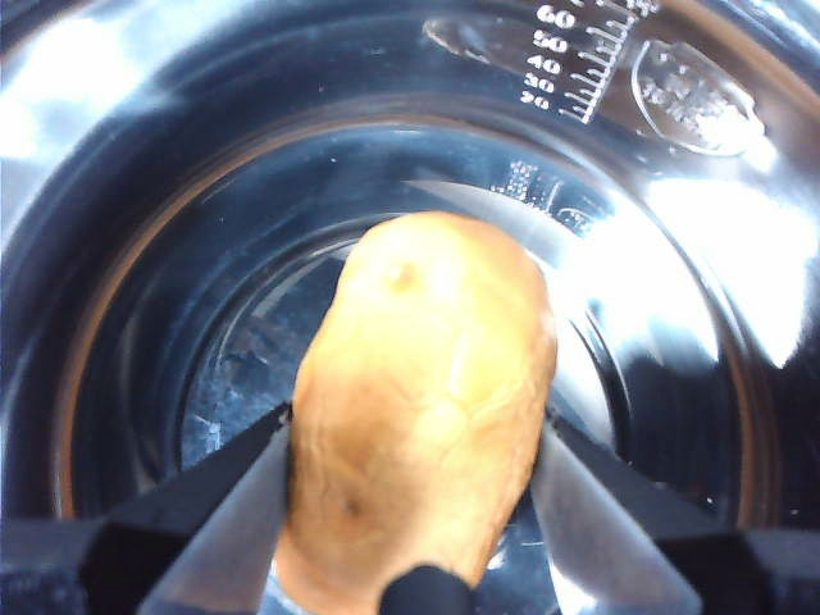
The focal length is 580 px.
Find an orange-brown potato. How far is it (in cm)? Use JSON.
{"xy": [422, 383], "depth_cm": 9.9}
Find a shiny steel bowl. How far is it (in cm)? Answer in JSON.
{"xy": [140, 192], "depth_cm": 13.4}
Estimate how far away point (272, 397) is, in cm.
18.0
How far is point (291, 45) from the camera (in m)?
0.121
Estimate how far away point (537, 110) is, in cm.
13.4
